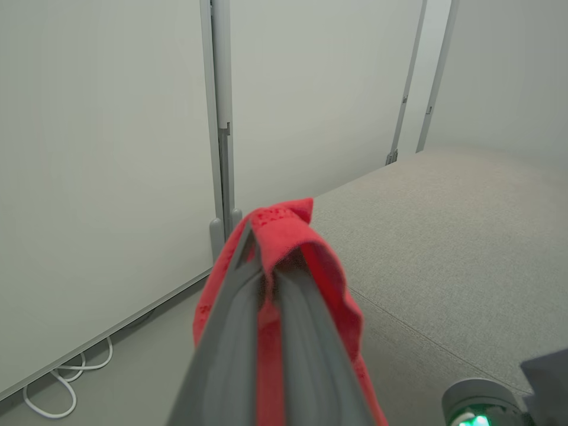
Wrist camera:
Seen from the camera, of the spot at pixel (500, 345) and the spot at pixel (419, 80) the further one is the spot at pixel (419, 80).
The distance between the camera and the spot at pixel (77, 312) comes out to 60.2 cm.
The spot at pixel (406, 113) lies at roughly 144.8 cm from the camera.
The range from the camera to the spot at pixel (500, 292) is 42.5 cm.
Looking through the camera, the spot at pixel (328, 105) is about 101.1 cm away.
